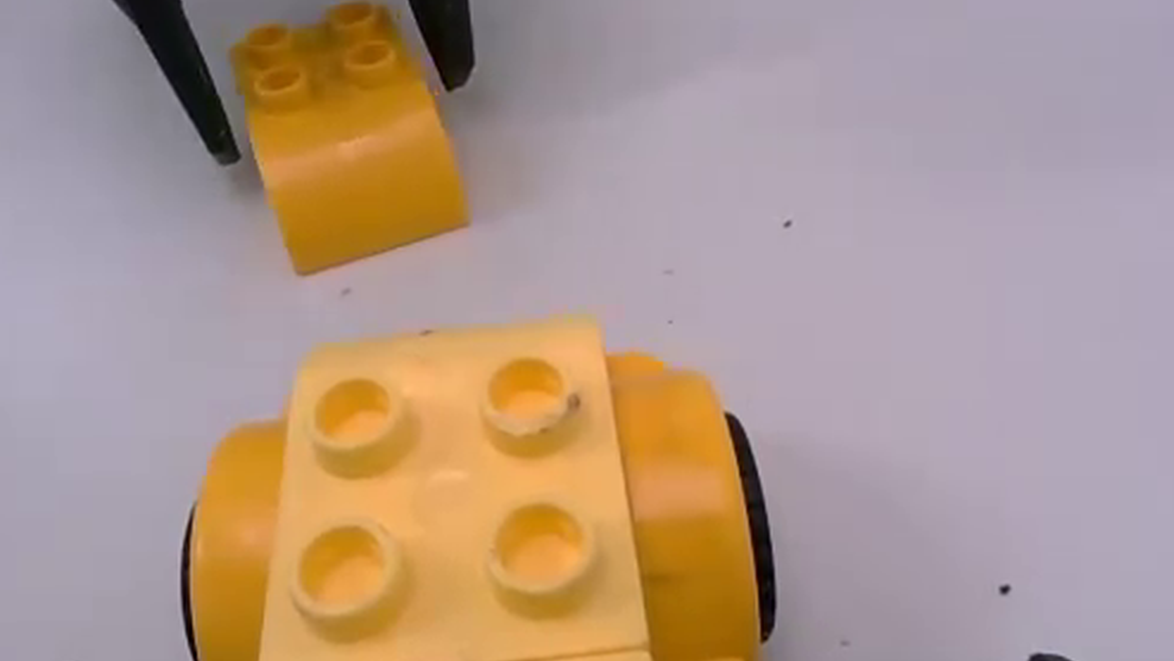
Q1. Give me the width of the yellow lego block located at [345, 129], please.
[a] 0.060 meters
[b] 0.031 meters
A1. b

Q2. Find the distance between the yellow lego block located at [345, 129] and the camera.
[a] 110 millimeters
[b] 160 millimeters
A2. b

